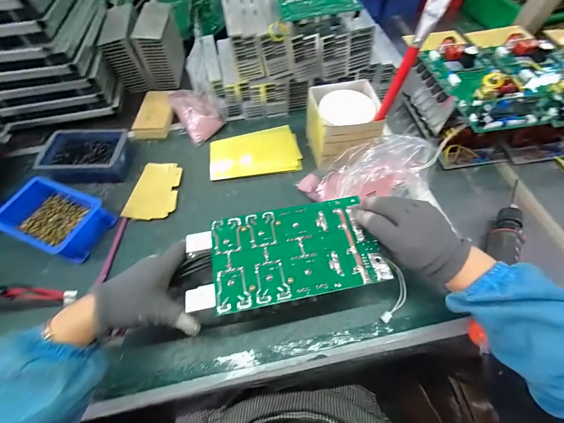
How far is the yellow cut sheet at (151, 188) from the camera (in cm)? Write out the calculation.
Opposite edges: (120, 215), (182, 168)
Actual size: about 14.2 cm
Apparent size = sqrt((182 - 120)^2 + (215 - 168)^2) = 78 px
Focal length: about 260 px
Depth = focal length * actual size / apparent size = 260 * 14.2 / 78 = 47.3 cm
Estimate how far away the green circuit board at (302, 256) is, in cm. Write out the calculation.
Opposite edges: (185, 310), (390, 269)
Actual size: about 26.8 cm
Apparent size = sqrt((390 - 185)^2 + (310 - 269)^2) = 209 px
Depth = focal length * actual size / apparent size = 260 * 26.8 / 209 = 33.3 cm
